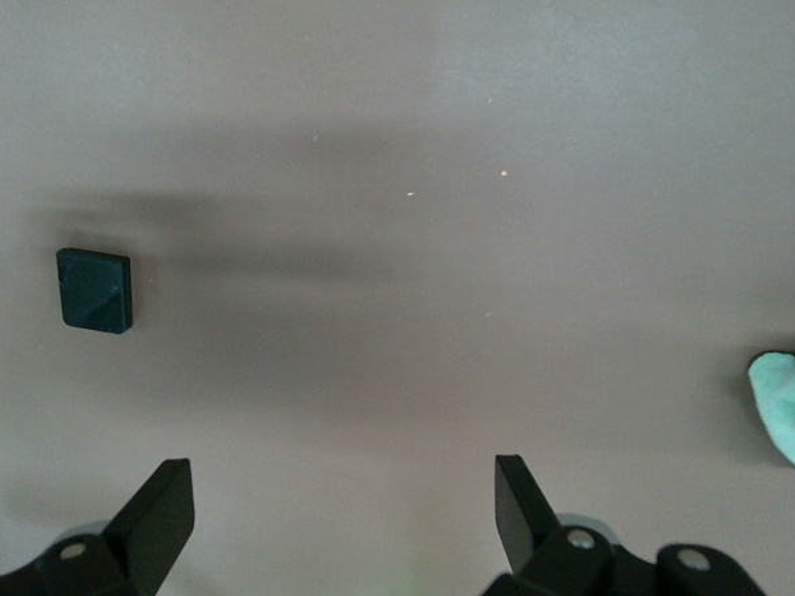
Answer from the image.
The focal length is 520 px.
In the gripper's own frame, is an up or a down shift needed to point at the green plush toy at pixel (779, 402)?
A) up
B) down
B) down
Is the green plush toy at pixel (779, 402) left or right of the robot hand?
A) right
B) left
A) right
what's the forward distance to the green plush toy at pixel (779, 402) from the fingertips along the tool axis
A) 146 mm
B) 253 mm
B) 253 mm
